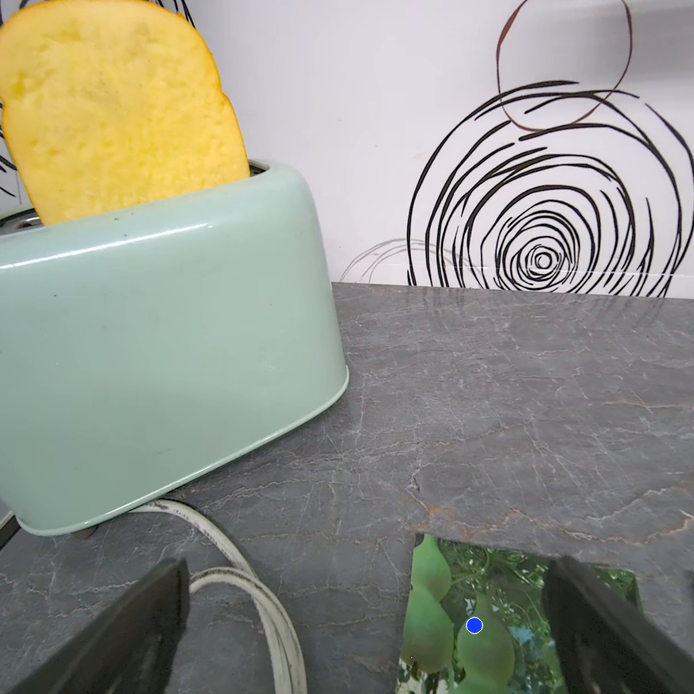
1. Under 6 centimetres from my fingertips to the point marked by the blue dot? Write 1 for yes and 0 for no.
0
